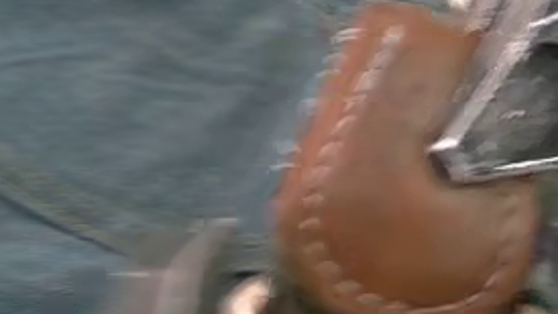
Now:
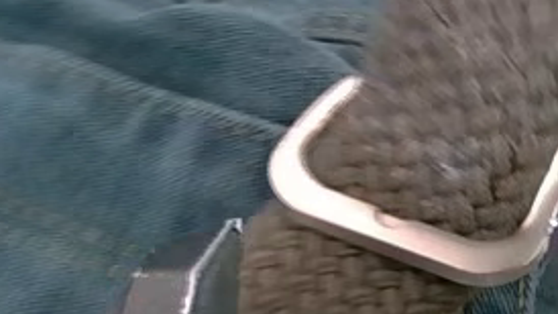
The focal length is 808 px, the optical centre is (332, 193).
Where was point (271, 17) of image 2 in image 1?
hidden
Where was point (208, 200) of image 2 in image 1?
out of view
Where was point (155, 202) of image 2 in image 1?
out of view
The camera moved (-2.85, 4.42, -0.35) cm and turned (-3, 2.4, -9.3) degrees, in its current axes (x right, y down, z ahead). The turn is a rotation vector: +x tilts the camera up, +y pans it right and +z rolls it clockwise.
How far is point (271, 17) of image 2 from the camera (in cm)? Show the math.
Same point in image 1: hidden, so can't triangulate
Depth by eye ≈ 21.2 cm
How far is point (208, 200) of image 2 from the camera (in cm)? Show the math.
Same point in image 1: out of view, so can't triangulate
Depth by eye ≈ 16.6 cm
